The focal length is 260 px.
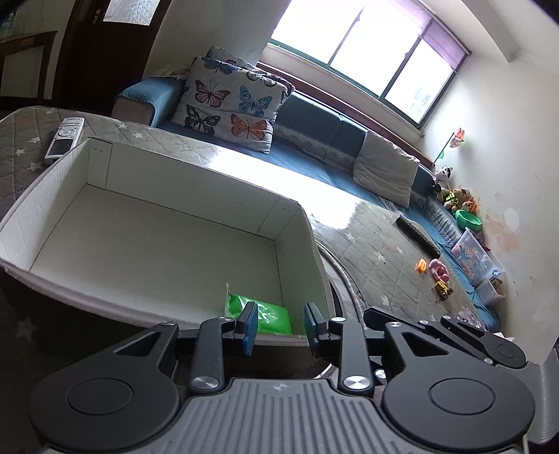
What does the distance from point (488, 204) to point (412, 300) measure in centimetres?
208.4

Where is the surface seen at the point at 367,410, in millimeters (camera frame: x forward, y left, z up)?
(50, -20, -39)

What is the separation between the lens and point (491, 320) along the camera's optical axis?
1.317 m

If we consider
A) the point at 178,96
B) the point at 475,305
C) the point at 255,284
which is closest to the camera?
the point at 255,284

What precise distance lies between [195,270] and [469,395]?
0.830 feet

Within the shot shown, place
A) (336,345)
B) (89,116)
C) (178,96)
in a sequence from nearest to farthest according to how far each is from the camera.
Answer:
(336,345)
(89,116)
(178,96)

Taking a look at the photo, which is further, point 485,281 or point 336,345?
point 485,281

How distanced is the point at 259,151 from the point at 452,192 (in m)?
1.837

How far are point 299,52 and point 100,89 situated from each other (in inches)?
71.64

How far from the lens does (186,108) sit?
125.4 cm

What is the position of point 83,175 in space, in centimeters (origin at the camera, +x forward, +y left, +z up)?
(23.3, 23.4, 8.4)

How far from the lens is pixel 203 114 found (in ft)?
4.227

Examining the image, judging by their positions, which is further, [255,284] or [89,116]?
[89,116]

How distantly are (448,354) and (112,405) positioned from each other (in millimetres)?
97

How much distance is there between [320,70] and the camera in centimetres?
201.6

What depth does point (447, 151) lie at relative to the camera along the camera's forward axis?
2.183 meters

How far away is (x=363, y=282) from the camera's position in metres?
0.388

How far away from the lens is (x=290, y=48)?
6.357 ft

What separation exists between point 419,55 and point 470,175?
4.818ft

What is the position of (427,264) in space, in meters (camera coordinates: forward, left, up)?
(0.568, -0.360, -0.045)

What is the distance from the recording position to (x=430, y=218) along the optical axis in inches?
81.67

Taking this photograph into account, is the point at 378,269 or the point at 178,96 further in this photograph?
the point at 178,96

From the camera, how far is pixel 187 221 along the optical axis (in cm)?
30.0
